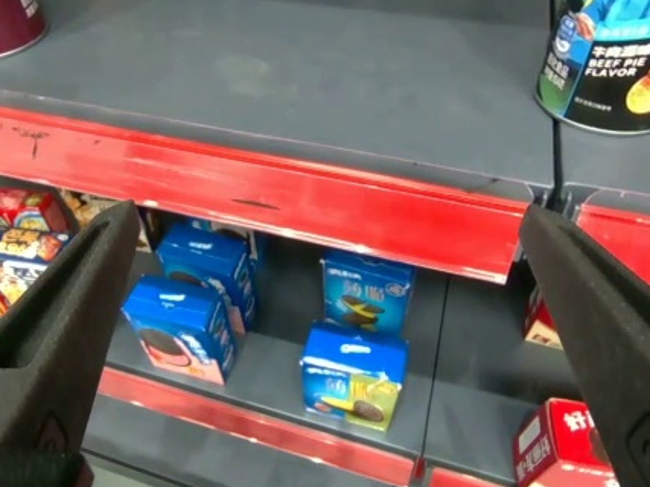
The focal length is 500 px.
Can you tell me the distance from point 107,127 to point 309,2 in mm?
169

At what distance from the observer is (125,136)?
0.840 feet

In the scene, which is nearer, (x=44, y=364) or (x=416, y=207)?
(x=44, y=364)

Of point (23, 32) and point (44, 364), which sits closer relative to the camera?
point (44, 364)

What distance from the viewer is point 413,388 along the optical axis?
0.610m

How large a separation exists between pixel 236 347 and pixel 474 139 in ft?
1.467

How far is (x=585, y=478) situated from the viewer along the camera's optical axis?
46.9cm

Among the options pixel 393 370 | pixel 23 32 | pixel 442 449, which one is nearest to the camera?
pixel 23 32

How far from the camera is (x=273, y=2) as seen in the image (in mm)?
341

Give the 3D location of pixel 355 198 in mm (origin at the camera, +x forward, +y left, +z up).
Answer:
(240, -14, 22)

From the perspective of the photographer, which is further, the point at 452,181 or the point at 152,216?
the point at 152,216

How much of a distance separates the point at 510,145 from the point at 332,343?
0.962 ft

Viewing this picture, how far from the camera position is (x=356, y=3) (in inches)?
13.26

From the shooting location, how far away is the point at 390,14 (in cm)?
32.7

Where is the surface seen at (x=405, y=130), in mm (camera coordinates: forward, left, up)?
(251, -40, 57)

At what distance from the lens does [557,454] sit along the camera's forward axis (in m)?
0.458

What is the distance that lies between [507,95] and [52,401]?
0.852 feet

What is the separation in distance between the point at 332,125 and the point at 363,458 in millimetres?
463

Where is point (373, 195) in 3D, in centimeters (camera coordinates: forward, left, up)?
(23.7, -2.3, 2.3)

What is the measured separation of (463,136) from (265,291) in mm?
474

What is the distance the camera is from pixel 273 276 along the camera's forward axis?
2.275 feet

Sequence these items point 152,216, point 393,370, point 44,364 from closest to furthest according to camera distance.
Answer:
point 44,364 → point 393,370 → point 152,216

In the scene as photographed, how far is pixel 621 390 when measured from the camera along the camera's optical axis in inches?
3.42
